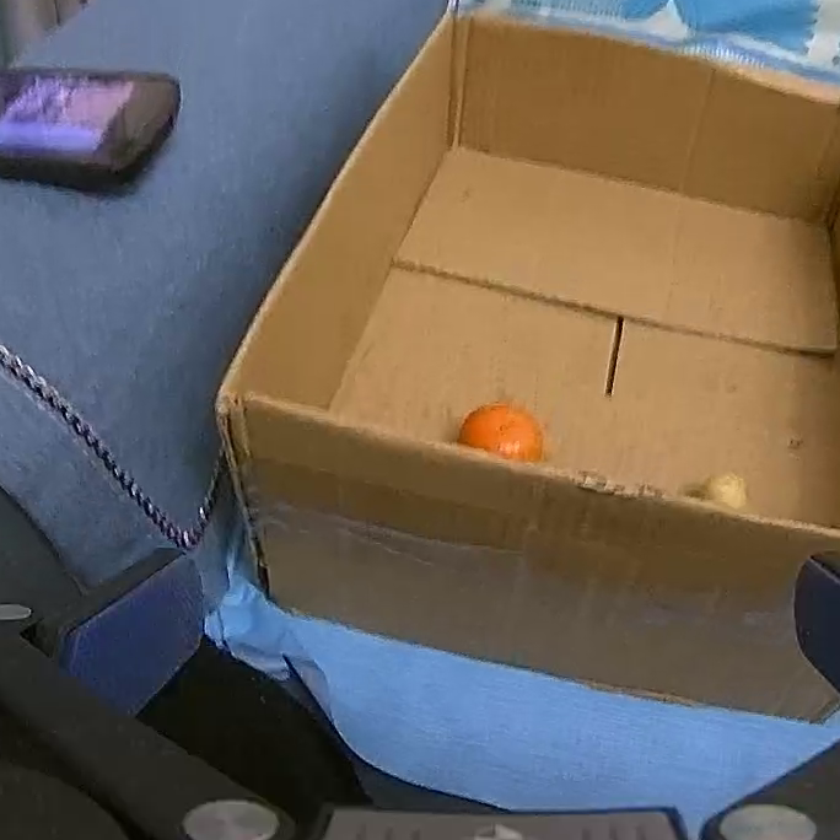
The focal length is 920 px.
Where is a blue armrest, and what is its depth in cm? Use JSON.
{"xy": [1, 362], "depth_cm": 29.1}
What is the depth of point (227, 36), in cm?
46.5
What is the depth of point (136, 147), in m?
0.354
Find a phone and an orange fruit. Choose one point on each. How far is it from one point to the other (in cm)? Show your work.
Phone: at (84, 129), depth ≈ 35.8 cm
Orange fruit: at (513, 424), depth ≈ 40.4 cm
Offset in the image plane ≈ 22.5 cm
Depth offset = 40.4 - 35.8 = 4.6 cm
Total distance = sqrt(offset in the image plane^2 + depth offset^2) = sqrt(22.5^2 + 4.6^2) = 23.0 cm
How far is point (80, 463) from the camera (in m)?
0.304
